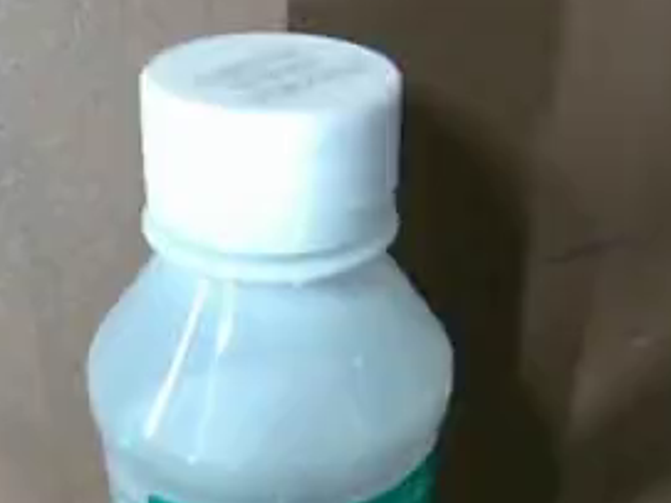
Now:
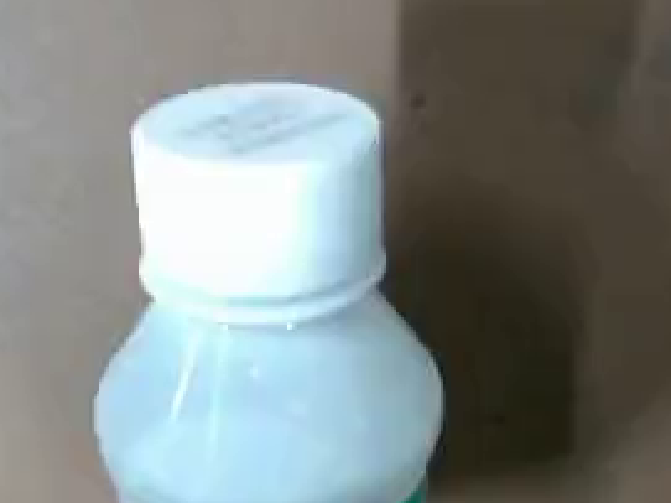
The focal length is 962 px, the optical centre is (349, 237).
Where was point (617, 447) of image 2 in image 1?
[647, 317]
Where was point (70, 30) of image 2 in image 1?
out of view
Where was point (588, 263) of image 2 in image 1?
[617, 78]
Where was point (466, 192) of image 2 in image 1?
out of view
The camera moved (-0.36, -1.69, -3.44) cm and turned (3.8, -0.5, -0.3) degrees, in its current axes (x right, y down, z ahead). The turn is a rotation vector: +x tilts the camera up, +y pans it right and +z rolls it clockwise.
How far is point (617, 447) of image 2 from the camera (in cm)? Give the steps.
Same point in image 1: (647, 317)
Lens distortion: small
Without the rotation = (647, 317) rotated by (-3.8, 0.5, 0.3) degrees = (658, 384)
Shift in y = 384 - 447 = -63 px
Pixels from centre = 384 - 237 = 147 px
Depth = (focal length · move down - pixels from centre · move ahead) / shift = (962 · (-1.69) - 147 · (-3.44)) / (-63) = (-1625.78 - (-505.68)) / (-63) = -1120.1 / (-63) = 17.8 cm
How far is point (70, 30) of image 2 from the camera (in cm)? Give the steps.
Same point in image 1: out of view, so can't triangulate
Depth ≈ 15.2 cm
